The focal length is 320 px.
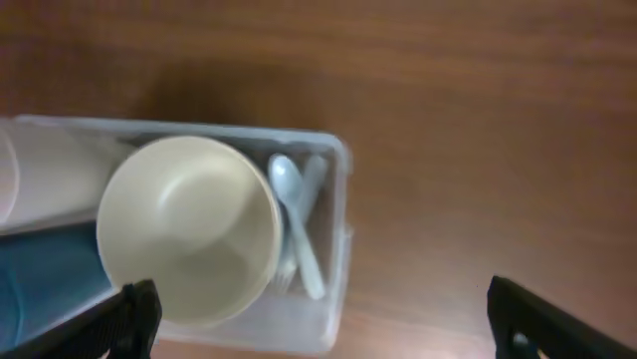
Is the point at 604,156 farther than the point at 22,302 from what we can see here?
Yes

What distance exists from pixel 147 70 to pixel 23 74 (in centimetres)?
16.5

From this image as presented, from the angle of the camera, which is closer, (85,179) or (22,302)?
(22,302)

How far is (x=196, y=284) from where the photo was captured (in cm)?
32.0

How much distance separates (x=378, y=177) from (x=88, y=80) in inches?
14.72

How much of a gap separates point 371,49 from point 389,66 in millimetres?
28

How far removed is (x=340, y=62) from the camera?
0.369 m

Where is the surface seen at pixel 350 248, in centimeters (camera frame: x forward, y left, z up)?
(37.0, -4.0, -8.1)

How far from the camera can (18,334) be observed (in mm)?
217

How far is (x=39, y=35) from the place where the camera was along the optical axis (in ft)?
1.316

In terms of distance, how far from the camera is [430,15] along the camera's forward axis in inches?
14.25

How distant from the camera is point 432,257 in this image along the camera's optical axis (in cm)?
36.2

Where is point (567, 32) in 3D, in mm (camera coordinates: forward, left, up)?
(348, -275, 159)

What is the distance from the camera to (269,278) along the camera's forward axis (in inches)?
11.76

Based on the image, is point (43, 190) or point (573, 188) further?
point (573, 188)

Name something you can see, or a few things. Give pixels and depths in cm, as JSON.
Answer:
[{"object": "white spoon", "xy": [294, 214], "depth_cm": 36.3}]

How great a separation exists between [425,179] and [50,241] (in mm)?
361

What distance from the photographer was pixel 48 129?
0.851 ft
